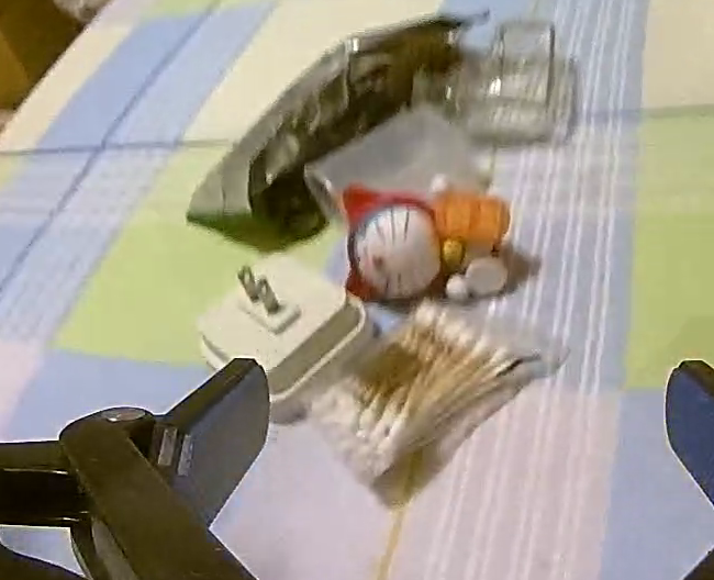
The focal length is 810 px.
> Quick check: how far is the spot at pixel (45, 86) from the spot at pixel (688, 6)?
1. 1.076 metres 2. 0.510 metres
2
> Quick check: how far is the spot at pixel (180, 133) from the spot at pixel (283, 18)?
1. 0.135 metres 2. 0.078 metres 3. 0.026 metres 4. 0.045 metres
1
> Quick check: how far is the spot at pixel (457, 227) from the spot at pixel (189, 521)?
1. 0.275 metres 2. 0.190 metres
1
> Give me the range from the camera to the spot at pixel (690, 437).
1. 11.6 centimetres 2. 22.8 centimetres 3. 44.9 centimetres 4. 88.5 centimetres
1
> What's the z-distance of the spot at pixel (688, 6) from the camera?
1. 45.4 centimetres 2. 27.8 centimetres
1
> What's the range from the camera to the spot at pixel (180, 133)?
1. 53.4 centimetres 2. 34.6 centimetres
1
